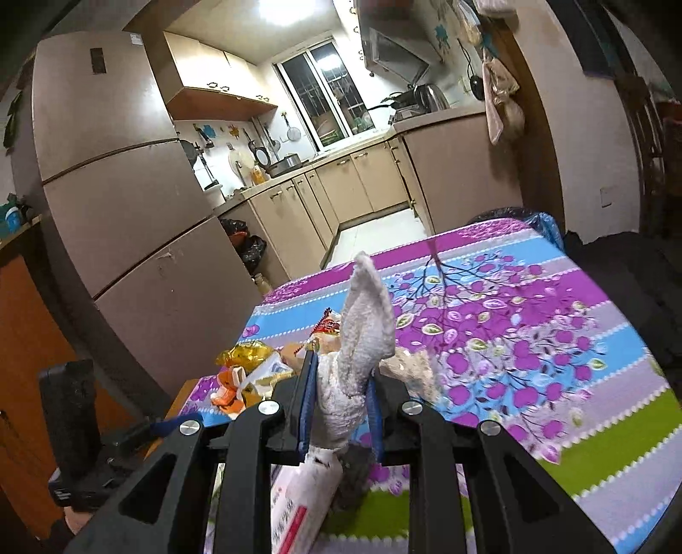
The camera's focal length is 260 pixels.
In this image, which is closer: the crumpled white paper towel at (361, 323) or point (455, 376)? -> the crumpled white paper towel at (361, 323)
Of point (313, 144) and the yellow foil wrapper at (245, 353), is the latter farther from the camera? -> no
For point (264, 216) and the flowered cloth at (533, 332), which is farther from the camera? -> point (264, 216)
